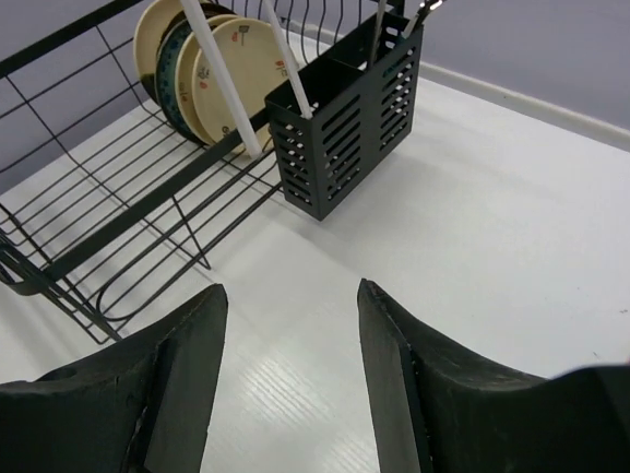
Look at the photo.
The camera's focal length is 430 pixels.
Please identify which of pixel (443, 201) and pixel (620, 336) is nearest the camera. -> pixel (620, 336)
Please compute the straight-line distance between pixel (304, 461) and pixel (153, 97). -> 454 millimetres
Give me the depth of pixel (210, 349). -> 119 millimetres
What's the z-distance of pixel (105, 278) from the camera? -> 451 millimetres
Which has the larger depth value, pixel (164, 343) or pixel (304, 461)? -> pixel (304, 461)
